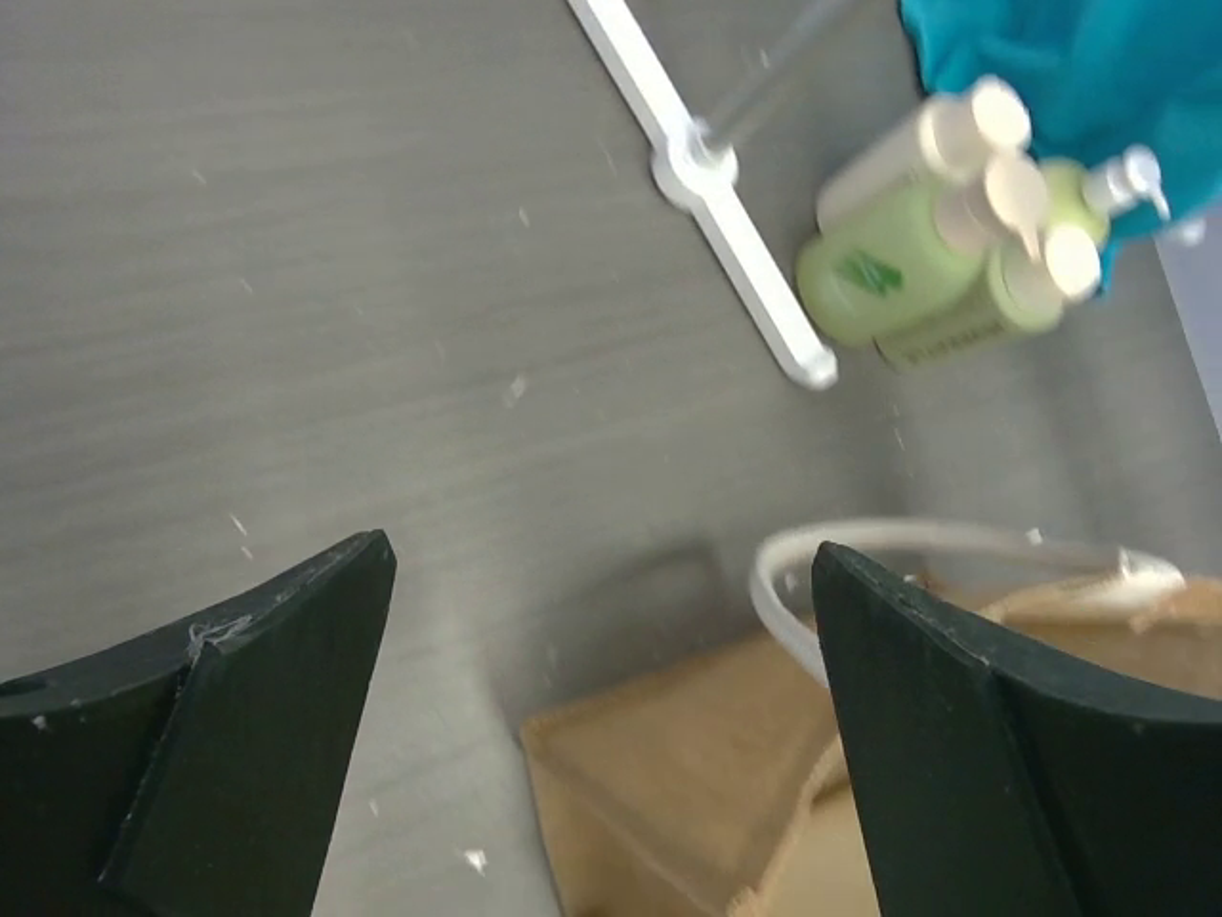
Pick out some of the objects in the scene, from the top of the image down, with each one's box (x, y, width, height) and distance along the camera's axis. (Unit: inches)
white metal stand: [569, 0, 283, 390]; 20.7 in
teal cloth: [899, 0, 323, 241]; 24.7 in
green pump bottle: [1041, 145, 129, 101]; 20.2 in
green pump bottle: [796, 153, 252, 193]; 19.3 in

